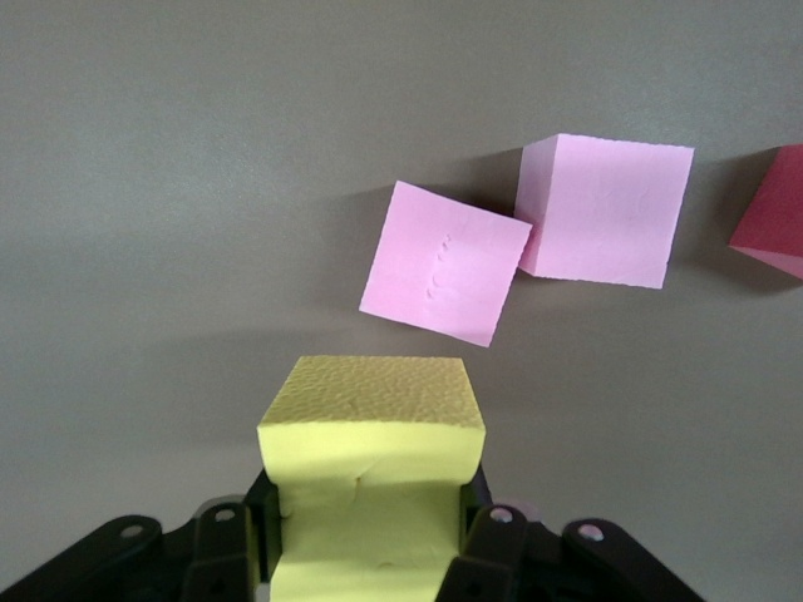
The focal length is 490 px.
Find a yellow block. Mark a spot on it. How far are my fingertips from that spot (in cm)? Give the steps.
Where the fingertips would meet: at (374, 490), depth ≈ 16.4 cm
Yellow block: at (372, 439), depth ≈ 13.0 cm
Ahead = object depth - fingertip depth = 13.0 - 16.4 = -3.4 cm
Right of the fingertips ≈ 0.1 cm
Down from the fingertips ≈ -2.7 cm
Total distance = √(ahead² + right² + down²) = √((-3.4)² + 0.1² + (-2.7)²) = 4.3 cm
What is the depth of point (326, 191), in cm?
26.8
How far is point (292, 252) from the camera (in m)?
0.276
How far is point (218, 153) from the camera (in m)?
0.263
